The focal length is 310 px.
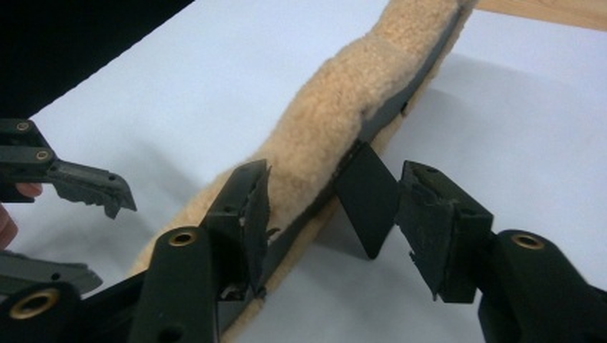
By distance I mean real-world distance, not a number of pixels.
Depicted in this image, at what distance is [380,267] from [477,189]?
9.1 centimetres

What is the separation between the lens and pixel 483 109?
0.257 m

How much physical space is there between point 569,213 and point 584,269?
36mm

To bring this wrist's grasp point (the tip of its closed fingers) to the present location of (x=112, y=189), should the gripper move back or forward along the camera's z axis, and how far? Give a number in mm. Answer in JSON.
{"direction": "forward", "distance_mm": 45}

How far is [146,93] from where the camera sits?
0.373 m

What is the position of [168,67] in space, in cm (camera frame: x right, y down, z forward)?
(-17.1, -13.2, 39.4)

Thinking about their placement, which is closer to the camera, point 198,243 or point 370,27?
point 198,243

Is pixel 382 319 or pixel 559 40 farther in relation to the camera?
pixel 559 40

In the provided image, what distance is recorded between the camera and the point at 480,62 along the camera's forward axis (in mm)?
288

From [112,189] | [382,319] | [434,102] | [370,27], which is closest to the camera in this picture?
[112,189]

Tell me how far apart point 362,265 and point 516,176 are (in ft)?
0.415

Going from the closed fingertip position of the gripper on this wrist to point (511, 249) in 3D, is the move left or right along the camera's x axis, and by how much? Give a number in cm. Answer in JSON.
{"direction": "right", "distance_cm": 3.4}

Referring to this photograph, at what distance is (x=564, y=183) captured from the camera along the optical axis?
0.209 metres

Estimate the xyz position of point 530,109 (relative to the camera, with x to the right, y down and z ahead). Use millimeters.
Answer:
(182, -50, 248)

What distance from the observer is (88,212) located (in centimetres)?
28.6

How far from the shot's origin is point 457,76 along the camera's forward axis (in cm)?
28.3

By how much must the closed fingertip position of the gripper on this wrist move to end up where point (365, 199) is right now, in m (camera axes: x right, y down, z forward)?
(0.032, 0.012, 0.091)

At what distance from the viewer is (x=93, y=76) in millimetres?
420

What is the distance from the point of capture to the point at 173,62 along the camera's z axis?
39.8 cm

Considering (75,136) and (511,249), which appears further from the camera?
(75,136)

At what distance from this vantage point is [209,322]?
4.9 centimetres

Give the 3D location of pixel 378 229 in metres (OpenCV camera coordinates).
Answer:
(0.050, 0.039, 0.206)

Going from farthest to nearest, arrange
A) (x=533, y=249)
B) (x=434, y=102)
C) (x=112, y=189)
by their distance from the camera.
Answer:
1. (x=434, y=102)
2. (x=112, y=189)
3. (x=533, y=249)

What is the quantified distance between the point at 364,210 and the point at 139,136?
0.849 feet

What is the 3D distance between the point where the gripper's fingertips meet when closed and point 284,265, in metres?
0.115

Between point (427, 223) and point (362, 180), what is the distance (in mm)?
120
